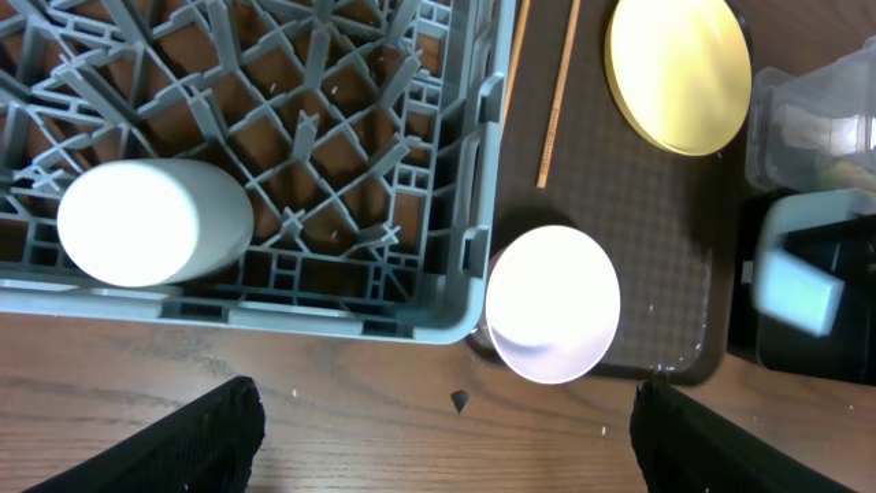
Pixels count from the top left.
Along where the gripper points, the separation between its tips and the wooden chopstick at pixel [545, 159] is 31.4 cm.
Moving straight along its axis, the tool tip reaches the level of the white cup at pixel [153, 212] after 11.3 cm.
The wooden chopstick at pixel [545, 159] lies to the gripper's right.
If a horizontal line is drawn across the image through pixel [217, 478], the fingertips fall above it.
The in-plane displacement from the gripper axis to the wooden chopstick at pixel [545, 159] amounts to 9.1 cm right and 3.1 cm down.
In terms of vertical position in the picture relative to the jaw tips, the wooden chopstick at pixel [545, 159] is further up.
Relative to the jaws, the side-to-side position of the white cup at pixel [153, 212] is 12.8 cm left.
